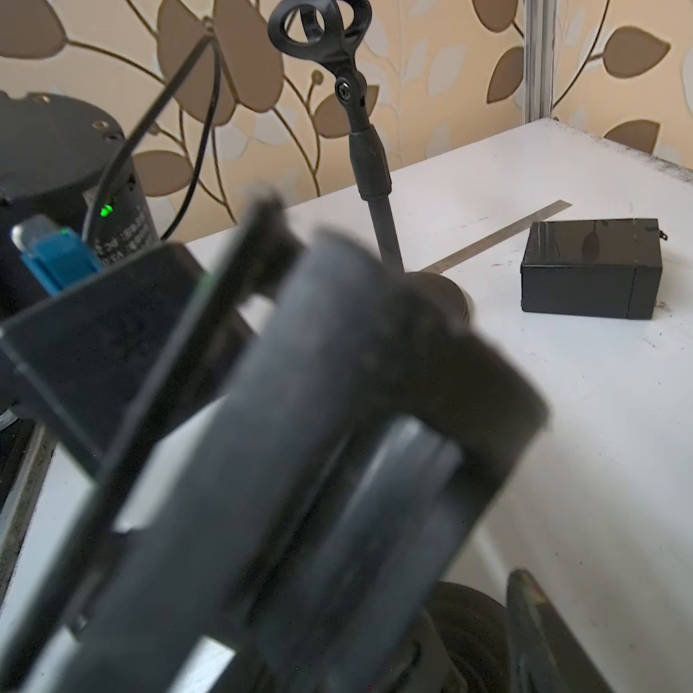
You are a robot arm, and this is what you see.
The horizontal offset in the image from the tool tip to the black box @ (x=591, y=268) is 14.1 cm to the right.
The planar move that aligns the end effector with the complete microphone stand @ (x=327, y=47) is 4.6 cm to the left and 13.4 cm up.
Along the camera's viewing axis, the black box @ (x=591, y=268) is 31.4 cm out.
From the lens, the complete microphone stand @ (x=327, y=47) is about 24.6 cm away.
